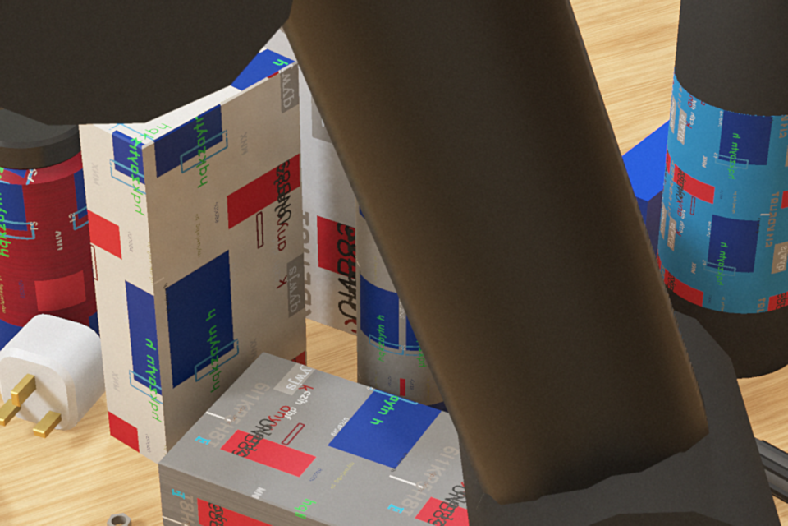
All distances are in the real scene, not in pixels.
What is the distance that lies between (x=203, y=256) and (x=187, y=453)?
8.7 centimetres

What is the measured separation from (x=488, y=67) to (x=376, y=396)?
40.2 centimetres

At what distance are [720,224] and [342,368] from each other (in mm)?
199

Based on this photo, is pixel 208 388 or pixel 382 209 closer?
pixel 382 209

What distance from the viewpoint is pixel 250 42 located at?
486 mm

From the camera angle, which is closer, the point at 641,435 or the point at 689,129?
the point at 641,435

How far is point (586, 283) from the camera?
607 mm

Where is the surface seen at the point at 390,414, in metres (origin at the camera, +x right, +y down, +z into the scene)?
(-0.002, 0.068, 0.934)

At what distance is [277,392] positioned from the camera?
94.7 cm

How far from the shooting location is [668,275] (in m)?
1.01

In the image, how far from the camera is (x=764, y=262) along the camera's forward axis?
0.98 m

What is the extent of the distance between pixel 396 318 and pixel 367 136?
0.36m

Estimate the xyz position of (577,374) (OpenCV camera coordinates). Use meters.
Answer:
(0.055, 0.033, 0.621)

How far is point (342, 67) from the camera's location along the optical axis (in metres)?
0.56

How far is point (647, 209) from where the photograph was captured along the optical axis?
3.485 feet

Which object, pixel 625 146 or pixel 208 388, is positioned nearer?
pixel 208 388

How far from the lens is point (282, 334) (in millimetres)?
989

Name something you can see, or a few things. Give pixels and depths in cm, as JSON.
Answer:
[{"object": "box", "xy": [196, 250], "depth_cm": 91.3}]
